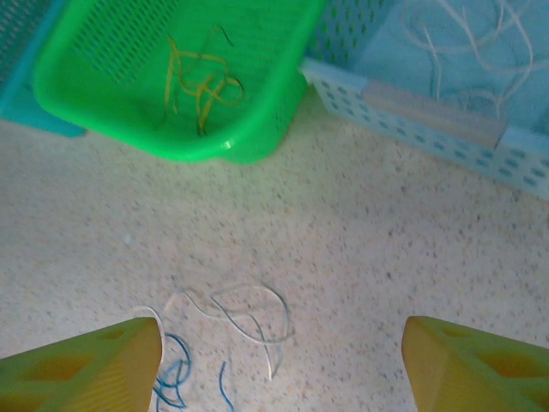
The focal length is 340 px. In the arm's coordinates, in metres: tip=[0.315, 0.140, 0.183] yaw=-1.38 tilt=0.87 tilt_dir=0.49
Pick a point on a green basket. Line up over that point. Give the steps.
Green basket: at (101, 69)
Spot straight below the gripper: (358, 334)
Error right in the picture ≈ -0.234 m
Error up in the picture ≈ 0.264 m
Picture right, in the arm's axes = (cos(yaw), sin(yaw)) = (cos(-1.38), sin(-1.38)) = (0.190, -0.982)
Picture up, in the arm's axes = (-sin(yaw), cos(yaw)) = (0.982, 0.190)
Move = error right * picture right + error up * picture up = -0.234 * (0.190, -0.982) + 0.264 * (0.982, 0.190) = (0.215, 0.280) m
Target = tip + move = (0.315, 0.140) + (0.215, 0.280) = (0.530, 0.420) m
Distance to move = sqrt(0.215^2 + 0.280^2) = 0.353 m
Lined up before the move (within 0.02 m)? 0.353 >= 0.02, so no
